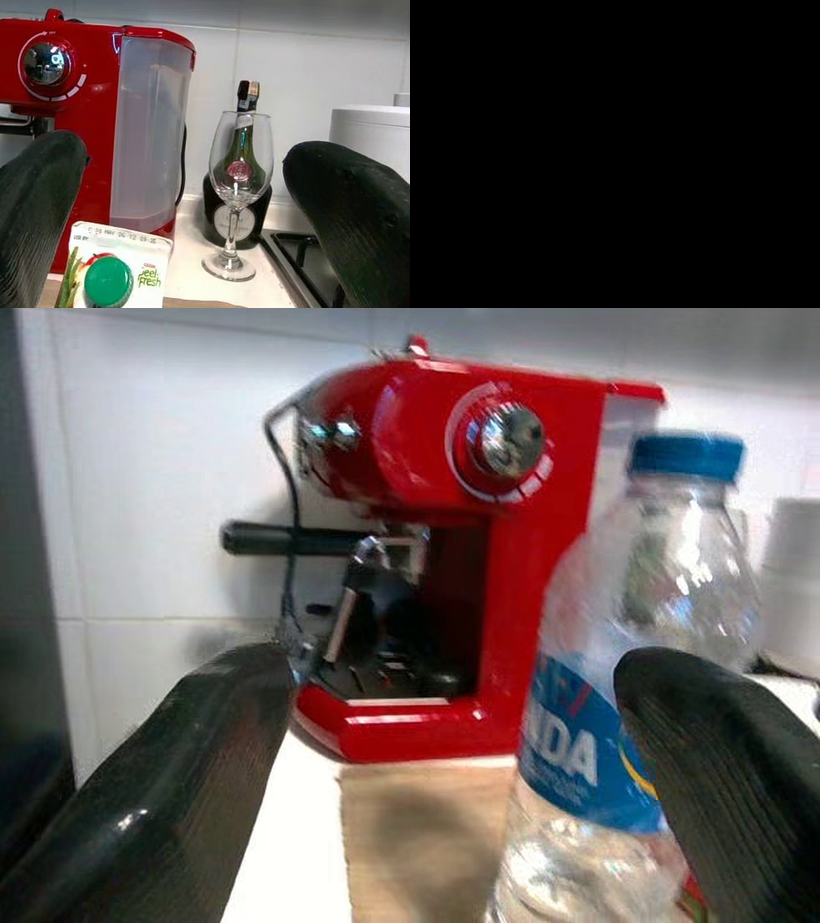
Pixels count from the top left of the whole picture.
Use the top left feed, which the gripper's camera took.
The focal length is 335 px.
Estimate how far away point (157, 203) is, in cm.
39.2
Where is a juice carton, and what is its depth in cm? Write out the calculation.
Position in the image: (112, 284)
Edges: (65, 273), (163, 288)
Size in the image = sqrt((163 - 65)^2 + (288 - 273)^2) = 99 px
Real size ≈ 6.3 cm
Distance = focal length * real size / size in the image = 335 * 6.3 / 99 = 21.3 cm
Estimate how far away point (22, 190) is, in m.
0.065
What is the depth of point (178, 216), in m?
0.563
